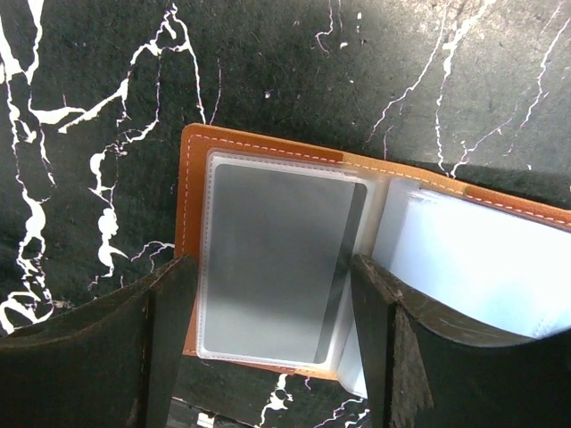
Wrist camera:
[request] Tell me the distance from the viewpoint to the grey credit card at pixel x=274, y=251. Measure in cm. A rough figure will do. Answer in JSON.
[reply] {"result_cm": 15}
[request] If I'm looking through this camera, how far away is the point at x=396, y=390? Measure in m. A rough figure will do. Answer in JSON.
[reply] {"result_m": 0.09}
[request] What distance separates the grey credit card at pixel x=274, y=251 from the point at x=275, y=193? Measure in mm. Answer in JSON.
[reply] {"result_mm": 23}
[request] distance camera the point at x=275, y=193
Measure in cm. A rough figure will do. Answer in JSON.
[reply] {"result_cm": 14}
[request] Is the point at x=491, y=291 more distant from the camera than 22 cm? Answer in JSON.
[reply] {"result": false}
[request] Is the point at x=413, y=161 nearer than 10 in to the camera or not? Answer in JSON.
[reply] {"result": true}
